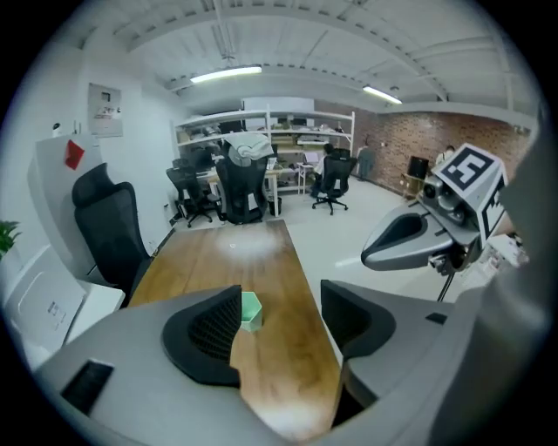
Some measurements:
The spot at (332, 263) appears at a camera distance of 130 cm.
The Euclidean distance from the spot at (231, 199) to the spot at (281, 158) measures 221 cm.
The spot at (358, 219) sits 202 cm from the camera.
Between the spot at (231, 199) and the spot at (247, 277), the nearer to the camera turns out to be the spot at (247, 277).
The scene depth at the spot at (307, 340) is 22 cm.
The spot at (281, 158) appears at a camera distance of 295 cm.
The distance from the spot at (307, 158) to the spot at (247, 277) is 268 cm.
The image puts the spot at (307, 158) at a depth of 255 cm.
